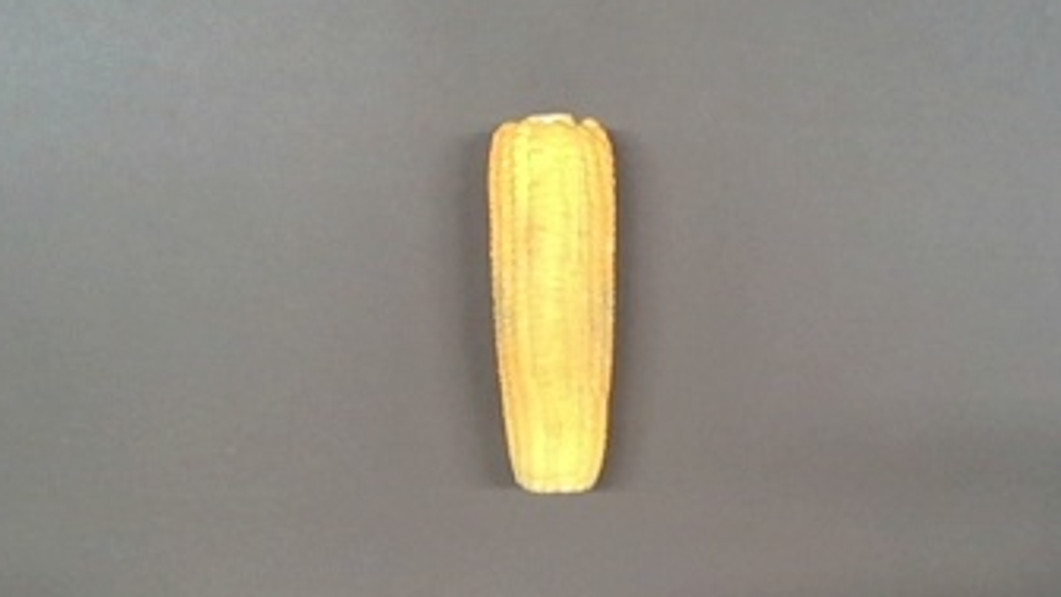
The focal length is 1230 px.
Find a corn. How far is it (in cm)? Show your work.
Location: (547, 159)
Edges: (552, 115), (552, 491)
Apparent size = 491 - 115 = 376 px
Actual size ≈ 15.2 cm
Depth = focal length * actual size / apparent size = 1230 * 15.2 / 376 = 49.7 cm
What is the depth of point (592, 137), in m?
0.48
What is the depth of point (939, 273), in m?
0.53
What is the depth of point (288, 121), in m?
0.52
